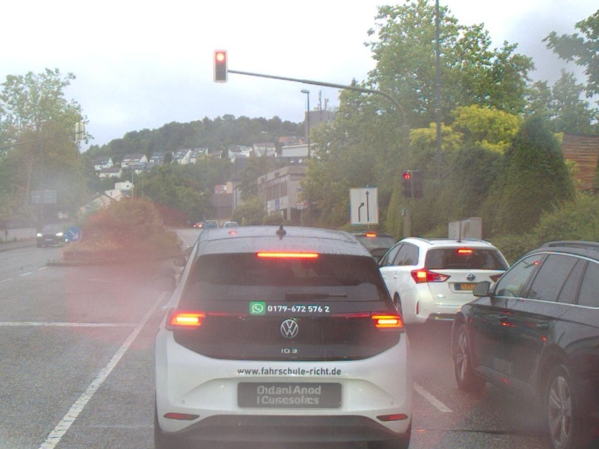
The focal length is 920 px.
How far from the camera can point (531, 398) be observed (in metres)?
7.66

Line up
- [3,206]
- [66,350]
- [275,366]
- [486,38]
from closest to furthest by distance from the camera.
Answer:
[275,366], [66,350], [486,38], [3,206]

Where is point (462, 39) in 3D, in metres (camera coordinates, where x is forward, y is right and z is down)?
(58.19, 10.19, -11.05)

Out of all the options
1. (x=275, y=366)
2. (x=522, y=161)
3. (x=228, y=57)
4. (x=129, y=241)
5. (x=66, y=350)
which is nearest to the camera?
(x=275, y=366)

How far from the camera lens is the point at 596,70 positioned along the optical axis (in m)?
15.9

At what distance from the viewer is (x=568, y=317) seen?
22.0ft

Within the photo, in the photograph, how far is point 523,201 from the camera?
26.2 meters

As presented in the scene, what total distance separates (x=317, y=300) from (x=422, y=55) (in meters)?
48.2

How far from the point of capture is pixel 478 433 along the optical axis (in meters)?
7.23

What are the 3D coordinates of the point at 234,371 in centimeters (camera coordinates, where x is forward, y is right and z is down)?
(566, -40, 87)

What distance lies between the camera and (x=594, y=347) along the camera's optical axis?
608 cm

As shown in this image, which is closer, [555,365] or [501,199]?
[555,365]

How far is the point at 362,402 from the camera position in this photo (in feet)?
18.9

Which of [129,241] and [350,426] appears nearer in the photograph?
[350,426]

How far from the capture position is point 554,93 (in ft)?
259

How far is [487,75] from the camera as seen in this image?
2312 inches

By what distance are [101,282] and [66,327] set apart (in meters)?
11.8

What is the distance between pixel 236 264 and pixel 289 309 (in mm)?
464

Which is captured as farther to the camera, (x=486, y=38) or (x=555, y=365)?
(x=486, y=38)

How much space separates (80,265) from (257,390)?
29477 mm

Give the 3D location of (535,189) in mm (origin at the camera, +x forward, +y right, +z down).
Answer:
(26018, 6583, -938)

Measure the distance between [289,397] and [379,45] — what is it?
182 ft

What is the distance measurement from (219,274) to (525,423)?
329 centimetres
